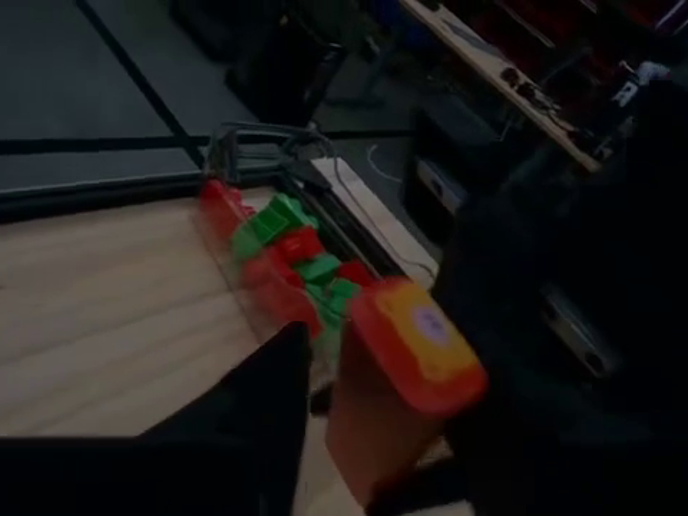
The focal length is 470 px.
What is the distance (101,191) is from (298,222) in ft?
0.704

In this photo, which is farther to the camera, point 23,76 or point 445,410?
point 23,76

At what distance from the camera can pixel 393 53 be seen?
3312 millimetres

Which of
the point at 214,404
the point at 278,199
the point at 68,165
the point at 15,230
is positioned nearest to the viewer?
the point at 214,404

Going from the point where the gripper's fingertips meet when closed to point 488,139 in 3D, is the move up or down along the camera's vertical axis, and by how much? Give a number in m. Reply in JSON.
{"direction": "up", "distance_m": 0.060}

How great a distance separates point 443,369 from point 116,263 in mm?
421

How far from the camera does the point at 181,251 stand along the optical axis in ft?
1.573

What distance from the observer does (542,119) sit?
255.2 cm

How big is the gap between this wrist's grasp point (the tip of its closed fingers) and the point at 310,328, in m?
0.331

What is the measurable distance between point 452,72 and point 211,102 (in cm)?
224.4

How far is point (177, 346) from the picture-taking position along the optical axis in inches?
15.94

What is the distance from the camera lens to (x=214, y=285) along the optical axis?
47.1 cm

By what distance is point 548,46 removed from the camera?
366.5 cm

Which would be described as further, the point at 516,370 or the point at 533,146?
the point at 533,146

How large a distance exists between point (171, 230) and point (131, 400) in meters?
0.199

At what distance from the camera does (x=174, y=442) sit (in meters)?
0.040

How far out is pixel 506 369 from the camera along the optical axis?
0.260ft

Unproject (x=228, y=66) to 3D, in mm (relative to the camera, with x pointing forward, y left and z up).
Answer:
(2707, 677, 1123)

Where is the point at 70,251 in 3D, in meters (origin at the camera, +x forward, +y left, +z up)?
(0.412, 0.247, 0.006)

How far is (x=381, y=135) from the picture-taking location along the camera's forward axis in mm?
3184

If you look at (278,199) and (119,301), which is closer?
(119,301)

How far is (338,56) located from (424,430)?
8.036 feet

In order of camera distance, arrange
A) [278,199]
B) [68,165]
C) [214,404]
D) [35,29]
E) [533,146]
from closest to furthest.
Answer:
[214,404] < [278,199] < [68,165] < [35,29] < [533,146]

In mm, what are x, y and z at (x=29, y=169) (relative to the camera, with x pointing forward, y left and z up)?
(1481, 1030, 289)

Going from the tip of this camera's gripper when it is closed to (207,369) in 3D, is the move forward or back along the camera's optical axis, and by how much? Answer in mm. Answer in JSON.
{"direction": "forward", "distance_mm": 295}

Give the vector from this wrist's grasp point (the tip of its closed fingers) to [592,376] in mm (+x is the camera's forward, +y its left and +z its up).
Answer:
(19, -61, -12)

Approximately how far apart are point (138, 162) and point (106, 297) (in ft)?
5.080
